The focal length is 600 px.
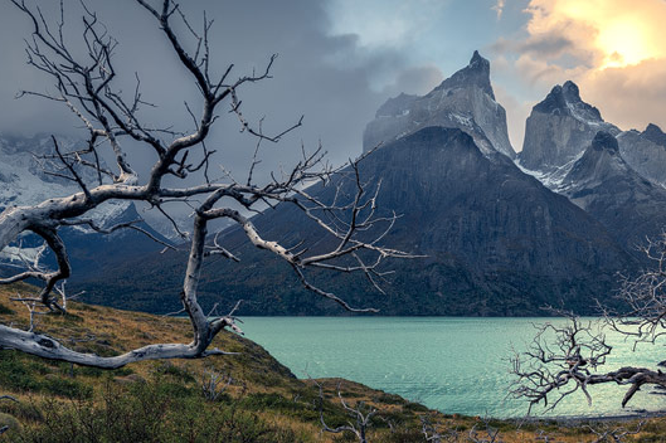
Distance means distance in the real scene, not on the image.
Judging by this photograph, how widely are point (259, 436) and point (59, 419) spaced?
2504 mm

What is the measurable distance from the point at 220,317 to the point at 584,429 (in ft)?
82.4

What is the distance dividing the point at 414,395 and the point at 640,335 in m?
40.7

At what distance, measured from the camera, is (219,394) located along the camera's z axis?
22786 mm

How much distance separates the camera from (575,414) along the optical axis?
1491 inches

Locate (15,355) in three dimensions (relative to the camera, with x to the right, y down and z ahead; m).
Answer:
(-10.84, 5.13, 22.77)

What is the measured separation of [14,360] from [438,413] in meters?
19.6

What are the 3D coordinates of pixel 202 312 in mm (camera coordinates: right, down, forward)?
(-1136, 922, 5713)

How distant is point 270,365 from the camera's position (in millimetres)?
39808

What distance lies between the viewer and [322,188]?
7527 mm

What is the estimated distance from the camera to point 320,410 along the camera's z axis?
2339 cm

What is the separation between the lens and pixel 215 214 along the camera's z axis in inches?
204

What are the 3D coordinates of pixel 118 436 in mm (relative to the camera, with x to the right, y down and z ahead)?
(-2482, 2661, 7307)

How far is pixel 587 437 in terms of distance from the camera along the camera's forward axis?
72.6 feet

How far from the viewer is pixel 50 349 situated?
202 inches

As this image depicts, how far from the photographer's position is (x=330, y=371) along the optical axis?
195 ft

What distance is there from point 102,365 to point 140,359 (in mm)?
463
